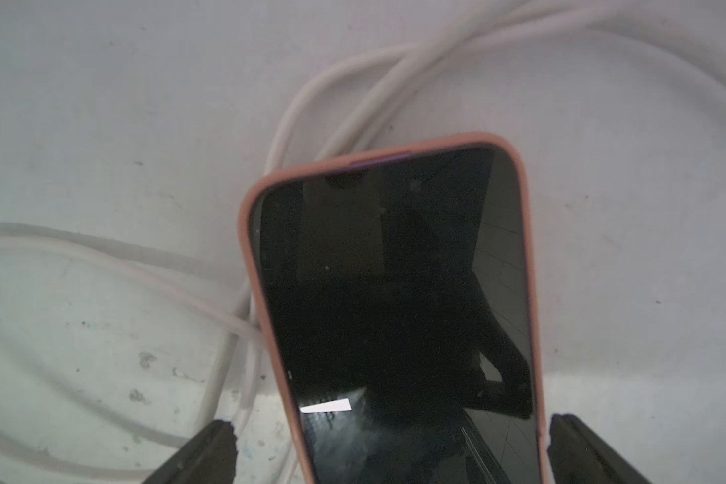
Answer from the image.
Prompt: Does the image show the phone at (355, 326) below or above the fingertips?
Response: Above.

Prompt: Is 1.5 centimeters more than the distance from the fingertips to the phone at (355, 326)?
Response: Nope.

